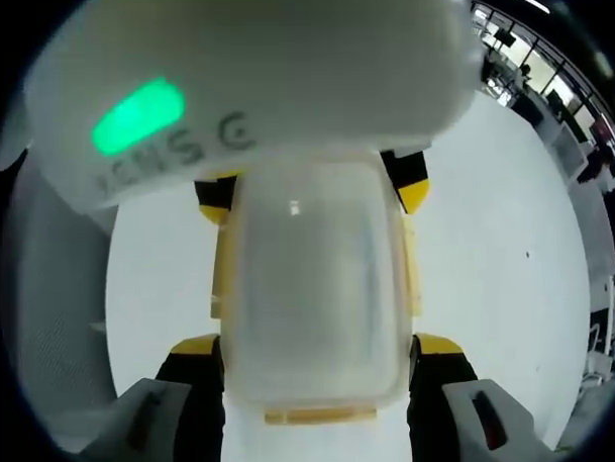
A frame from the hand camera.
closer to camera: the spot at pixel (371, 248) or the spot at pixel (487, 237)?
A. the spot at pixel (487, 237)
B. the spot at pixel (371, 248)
B

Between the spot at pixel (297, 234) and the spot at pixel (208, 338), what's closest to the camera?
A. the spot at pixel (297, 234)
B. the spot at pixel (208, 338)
B

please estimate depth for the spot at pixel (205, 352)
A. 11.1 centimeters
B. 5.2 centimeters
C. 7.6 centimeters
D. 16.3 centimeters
C

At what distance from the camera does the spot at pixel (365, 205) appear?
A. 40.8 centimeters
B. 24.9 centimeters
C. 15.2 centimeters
C

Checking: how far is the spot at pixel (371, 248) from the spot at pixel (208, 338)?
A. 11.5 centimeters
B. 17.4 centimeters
A

